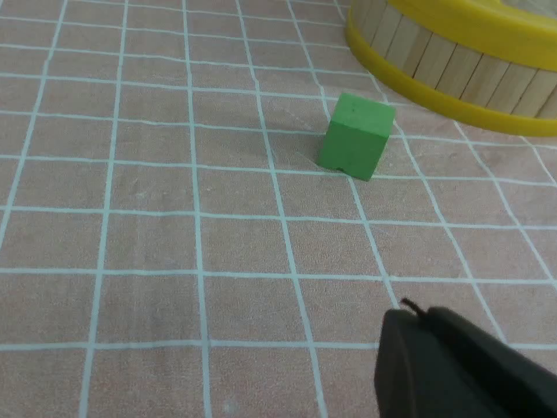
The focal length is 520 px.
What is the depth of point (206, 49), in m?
0.401
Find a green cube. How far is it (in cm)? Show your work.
Pixel: (356, 136)
Opposite edges: (344, 173), (369, 100)
Span in the image = sqrt((369 - 344)^2 + (173 - 100)^2) = 77 px
True span ≈ 4.6 cm
Depth = focal length * true span / span in the image = 520 * 4.6 / 77 = 31.1 cm
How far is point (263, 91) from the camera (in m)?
0.371
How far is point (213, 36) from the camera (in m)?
0.416
